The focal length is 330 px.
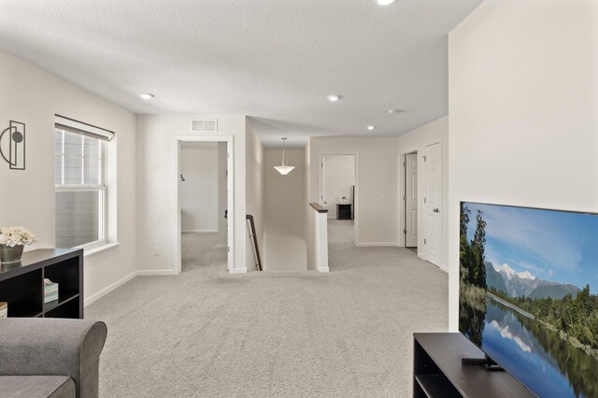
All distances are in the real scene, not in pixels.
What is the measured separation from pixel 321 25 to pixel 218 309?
286 cm

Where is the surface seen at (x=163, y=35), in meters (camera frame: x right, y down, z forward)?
(-0.98, -1.18, 2.42)

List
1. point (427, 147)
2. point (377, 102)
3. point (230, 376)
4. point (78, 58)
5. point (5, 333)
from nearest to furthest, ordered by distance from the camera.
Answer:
point (5, 333)
point (230, 376)
point (78, 58)
point (377, 102)
point (427, 147)

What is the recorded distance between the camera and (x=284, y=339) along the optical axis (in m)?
2.82

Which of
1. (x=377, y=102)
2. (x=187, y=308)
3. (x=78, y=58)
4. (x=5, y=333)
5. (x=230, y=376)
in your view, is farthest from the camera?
(x=377, y=102)

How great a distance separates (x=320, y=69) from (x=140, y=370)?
2.86 meters

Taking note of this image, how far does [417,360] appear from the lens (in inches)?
69.1

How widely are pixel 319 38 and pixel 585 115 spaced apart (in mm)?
1767

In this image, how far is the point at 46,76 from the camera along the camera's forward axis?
318cm

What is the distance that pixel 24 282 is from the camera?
241 centimetres

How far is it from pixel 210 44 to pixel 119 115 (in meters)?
2.61

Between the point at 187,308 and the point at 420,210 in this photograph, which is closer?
the point at 187,308

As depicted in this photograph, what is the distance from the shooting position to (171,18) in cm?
218

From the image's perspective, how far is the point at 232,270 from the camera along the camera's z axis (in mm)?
5051

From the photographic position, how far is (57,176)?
352 cm

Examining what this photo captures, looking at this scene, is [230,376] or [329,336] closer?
[230,376]

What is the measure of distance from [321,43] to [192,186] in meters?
8.36

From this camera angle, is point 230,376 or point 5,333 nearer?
point 5,333

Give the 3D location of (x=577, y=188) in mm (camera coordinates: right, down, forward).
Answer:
(1102, -42, 1322)

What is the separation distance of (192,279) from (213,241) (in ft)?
11.1

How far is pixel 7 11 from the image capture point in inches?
82.4

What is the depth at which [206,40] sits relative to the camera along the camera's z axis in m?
2.52

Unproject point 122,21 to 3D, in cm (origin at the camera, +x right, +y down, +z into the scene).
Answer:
(-117, -118, 222)
